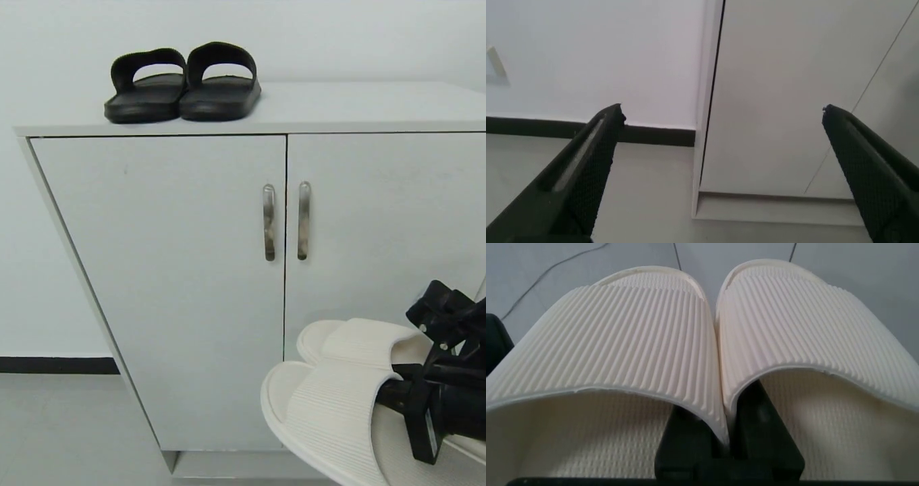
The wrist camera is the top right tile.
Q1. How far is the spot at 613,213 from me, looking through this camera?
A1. approximately 582 millimeters

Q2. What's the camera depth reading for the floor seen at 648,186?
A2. approximately 640 millimeters

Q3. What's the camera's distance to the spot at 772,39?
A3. approximately 325 millimeters

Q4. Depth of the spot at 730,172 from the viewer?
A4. approximately 482 millimeters

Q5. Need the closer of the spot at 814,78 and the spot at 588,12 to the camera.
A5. the spot at 814,78

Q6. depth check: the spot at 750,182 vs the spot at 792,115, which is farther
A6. the spot at 750,182

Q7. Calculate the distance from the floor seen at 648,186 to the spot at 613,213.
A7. approximately 101 millimeters

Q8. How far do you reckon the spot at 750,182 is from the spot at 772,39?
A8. approximately 284 millimeters

